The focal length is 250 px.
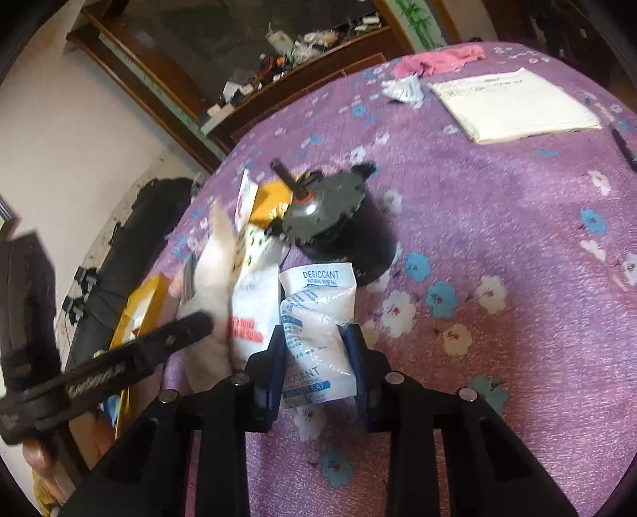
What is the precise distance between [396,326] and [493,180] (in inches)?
5.00

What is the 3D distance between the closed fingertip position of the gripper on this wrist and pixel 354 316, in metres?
0.030

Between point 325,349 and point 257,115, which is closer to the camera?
point 325,349

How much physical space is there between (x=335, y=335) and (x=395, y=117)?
0.919ft

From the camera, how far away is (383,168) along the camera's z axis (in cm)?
21.0

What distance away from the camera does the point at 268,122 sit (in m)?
0.618

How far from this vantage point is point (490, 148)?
0.488 feet

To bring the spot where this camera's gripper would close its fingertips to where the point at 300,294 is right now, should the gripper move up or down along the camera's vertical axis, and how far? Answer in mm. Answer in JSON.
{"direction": "up", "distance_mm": 22}

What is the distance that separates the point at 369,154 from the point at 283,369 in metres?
0.218

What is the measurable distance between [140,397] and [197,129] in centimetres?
177.0

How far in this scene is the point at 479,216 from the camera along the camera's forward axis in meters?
0.132

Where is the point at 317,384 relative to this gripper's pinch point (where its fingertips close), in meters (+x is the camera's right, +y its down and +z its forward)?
(-0.001, 0.018, -0.025)

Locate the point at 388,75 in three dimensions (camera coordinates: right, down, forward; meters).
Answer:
(0.150, -0.405, 0.383)

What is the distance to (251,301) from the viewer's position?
16.7 cm

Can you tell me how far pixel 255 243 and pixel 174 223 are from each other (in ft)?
4.364

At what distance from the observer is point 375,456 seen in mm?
93

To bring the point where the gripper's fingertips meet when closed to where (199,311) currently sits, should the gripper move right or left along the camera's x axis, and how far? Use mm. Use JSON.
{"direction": "left", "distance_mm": 86}

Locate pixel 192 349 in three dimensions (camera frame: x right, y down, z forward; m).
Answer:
(-0.091, 0.060, 0.155)

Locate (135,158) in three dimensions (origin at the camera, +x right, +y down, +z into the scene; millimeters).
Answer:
(-1297, -777, 1260)

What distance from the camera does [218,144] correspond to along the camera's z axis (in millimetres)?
1362

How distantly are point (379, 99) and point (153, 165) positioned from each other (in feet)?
5.744

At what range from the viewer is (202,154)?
150.3 cm

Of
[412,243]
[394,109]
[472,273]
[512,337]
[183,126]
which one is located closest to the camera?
[512,337]

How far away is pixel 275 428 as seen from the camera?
13.0 centimetres

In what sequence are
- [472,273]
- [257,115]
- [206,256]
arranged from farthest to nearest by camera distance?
[257,115] → [206,256] → [472,273]

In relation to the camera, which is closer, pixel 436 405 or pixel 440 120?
pixel 436 405
